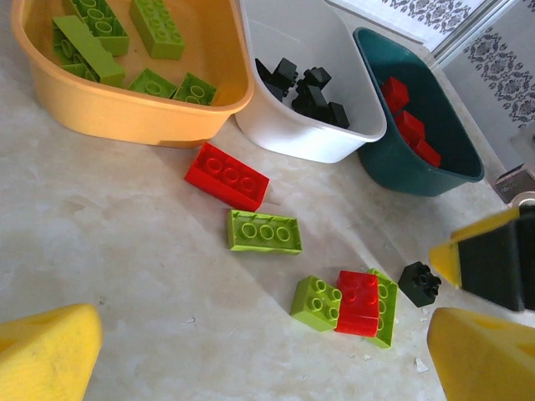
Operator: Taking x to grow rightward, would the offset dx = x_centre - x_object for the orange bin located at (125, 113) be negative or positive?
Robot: Positive.
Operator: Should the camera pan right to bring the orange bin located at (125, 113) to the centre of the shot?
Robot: No.
